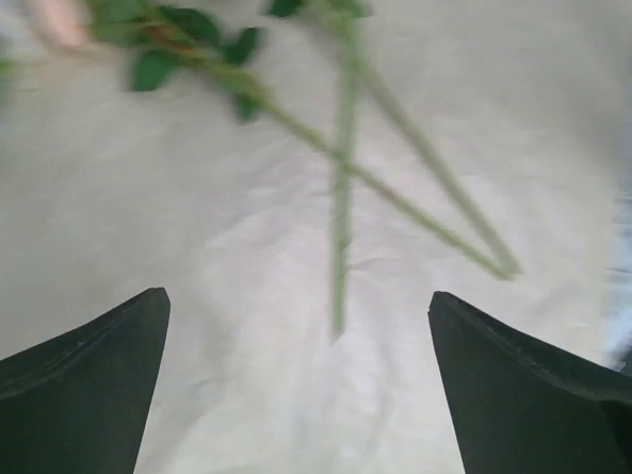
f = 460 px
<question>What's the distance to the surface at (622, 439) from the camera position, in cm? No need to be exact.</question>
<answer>Approximately 6 cm.</answer>
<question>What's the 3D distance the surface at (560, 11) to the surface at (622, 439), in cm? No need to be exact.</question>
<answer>I'd say 49 cm.</answer>
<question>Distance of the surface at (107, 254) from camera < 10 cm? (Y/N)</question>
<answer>N</answer>
